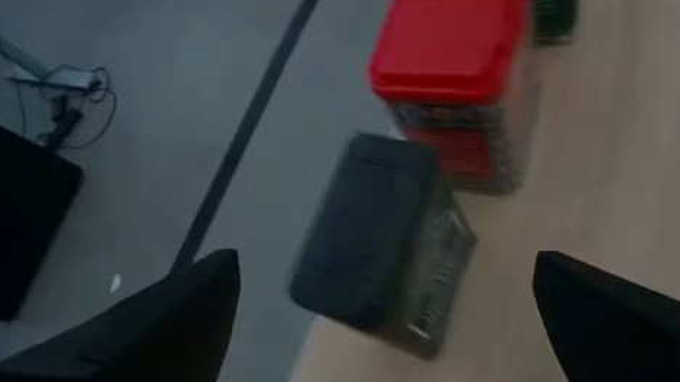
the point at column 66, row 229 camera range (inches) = 69
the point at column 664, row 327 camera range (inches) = 3
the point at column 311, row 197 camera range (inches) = 54
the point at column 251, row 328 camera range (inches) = 50
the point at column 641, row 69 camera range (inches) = 8
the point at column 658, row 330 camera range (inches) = 3
